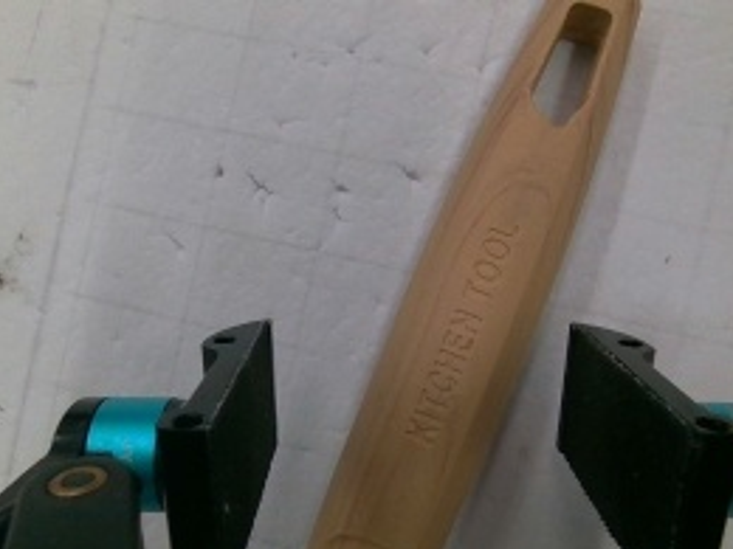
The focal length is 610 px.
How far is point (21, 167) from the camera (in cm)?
12.9
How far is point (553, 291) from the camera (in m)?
0.116
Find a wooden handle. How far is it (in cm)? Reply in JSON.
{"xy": [458, 344], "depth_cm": 10.1}
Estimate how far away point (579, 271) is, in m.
0.116
